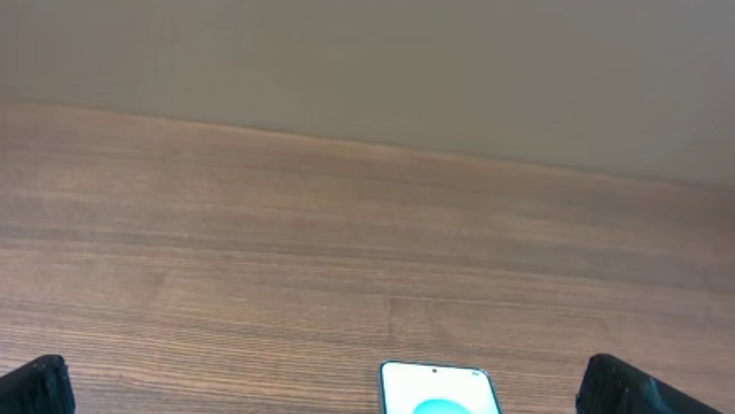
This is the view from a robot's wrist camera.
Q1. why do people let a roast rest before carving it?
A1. resting helps the meat hold onto its juices so it stays moist when you slice it.

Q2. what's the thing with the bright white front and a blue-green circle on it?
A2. a smartphone

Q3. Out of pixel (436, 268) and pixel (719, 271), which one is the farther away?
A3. Pixel (719, 271).

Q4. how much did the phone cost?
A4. can't tell from the photo

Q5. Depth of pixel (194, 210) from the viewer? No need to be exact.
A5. 44 cm.

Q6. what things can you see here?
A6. there's a phone with its screen lit on a brown wooden surface, a plain greyish area behind it, and two black gripper fingers at the edges.

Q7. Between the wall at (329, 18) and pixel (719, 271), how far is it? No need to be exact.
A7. 46 cm.

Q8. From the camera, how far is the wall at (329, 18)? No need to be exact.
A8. 55 cm.

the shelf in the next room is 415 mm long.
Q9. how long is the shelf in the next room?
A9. the shelf in the next room is 415 mm long.

